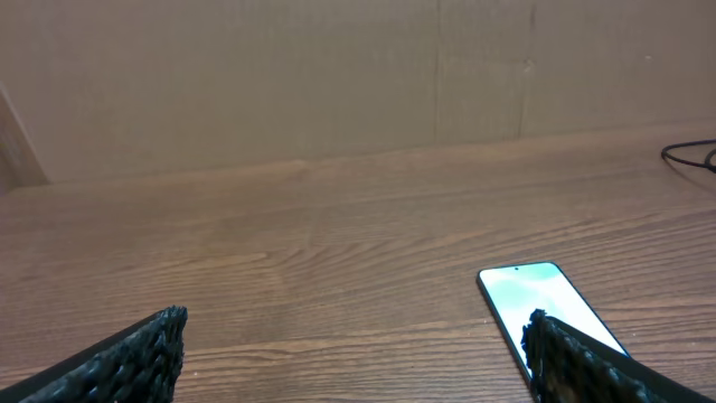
**Does the gap between the lens and the spot at (84,328) exceed 20 inches? Reply YES or NO.**
NO

**Does the gap between the lens and the spot at (355,66) exceed 50 inches? Reply YES or NO.**
NO

**Does the gap between the lens and the spot at (566,113) exceed 40 inches? Reply YES or NO.**
NO

**Does the gap between the lens and the spot at (402,131) exceed 45 inches? Reply YES or NO.**
NO

**Does the gap between the lens and the spot at (376,206) exceed 12 inches? Reply YES or NO.**
YES

